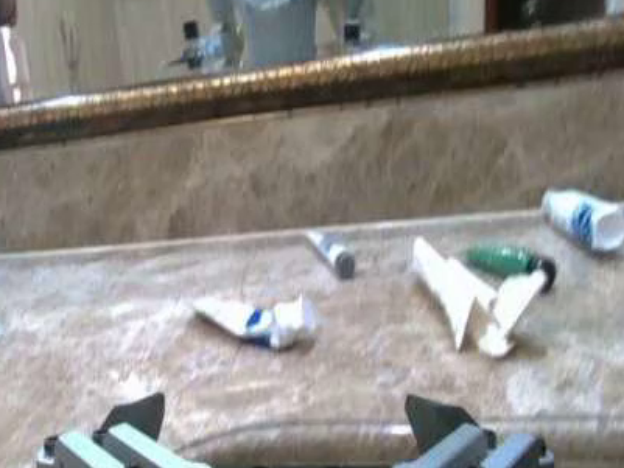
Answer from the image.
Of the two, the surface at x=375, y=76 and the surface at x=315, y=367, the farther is the surface at x=375, y=76.
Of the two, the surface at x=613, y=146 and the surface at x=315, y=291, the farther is the surface at x=613, y=146.
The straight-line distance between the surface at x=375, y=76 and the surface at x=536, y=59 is 19.7 cm.
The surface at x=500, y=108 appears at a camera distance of 68.9 cm.
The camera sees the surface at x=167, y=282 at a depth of 63.3 cm.
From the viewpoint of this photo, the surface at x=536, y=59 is 66.8 cm away.
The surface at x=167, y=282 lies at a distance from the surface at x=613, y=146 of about 58.8 cm.
